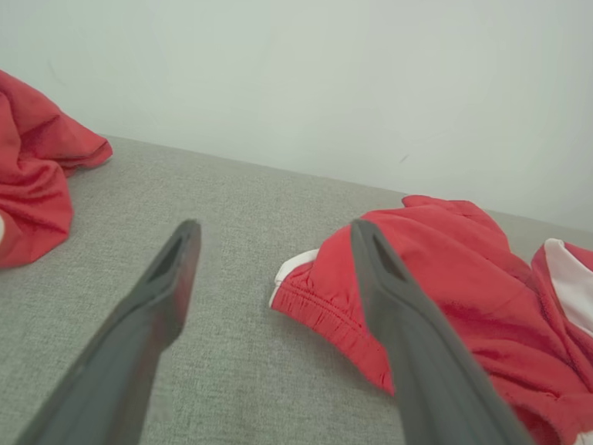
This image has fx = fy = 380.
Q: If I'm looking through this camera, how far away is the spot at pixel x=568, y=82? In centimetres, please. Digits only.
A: 59.0
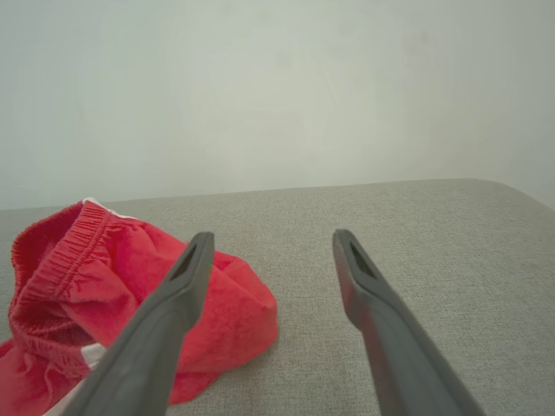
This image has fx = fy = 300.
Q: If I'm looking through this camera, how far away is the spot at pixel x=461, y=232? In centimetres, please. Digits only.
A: 31.4
